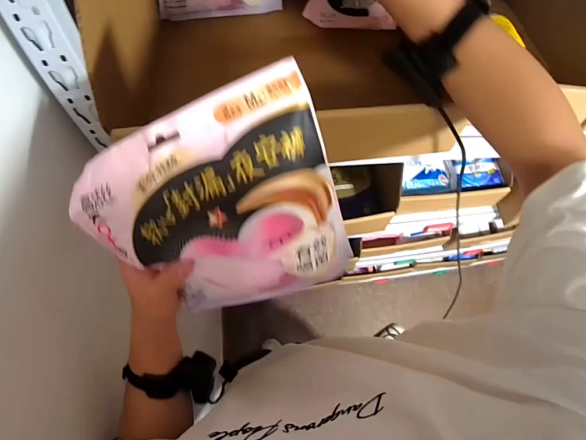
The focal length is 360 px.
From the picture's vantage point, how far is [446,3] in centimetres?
22.0

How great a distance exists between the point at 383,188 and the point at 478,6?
49.6 centimetres

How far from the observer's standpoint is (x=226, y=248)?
0.280m

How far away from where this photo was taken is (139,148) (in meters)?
0.241

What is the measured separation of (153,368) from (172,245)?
0.621ft

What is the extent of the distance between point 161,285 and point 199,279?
37 mm

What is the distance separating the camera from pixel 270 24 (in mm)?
519

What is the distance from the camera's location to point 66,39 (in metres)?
0.233

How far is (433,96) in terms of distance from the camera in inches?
12.17

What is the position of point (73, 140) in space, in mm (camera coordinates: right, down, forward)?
(-252, -84, 348)

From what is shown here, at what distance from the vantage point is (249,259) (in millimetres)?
294

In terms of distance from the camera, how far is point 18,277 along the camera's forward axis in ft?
1.039

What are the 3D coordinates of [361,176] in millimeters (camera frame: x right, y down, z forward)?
(151, -93, 776)

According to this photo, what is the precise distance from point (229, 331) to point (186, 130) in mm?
1462

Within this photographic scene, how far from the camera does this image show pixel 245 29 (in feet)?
1.714

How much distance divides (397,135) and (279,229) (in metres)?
0.187

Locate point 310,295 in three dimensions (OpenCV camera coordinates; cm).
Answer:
(8.0, 33.5, 157.3)
